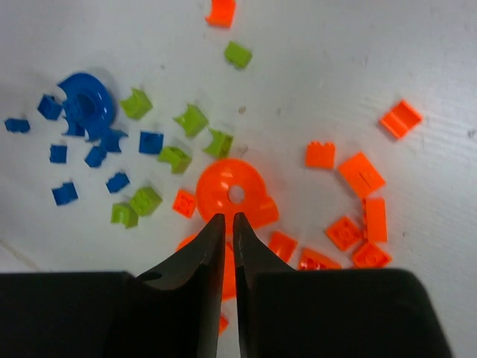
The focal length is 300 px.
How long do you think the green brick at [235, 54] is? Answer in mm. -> about 18 mm
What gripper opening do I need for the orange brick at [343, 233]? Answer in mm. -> about 17 mm
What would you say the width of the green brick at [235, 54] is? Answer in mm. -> about 11 mm
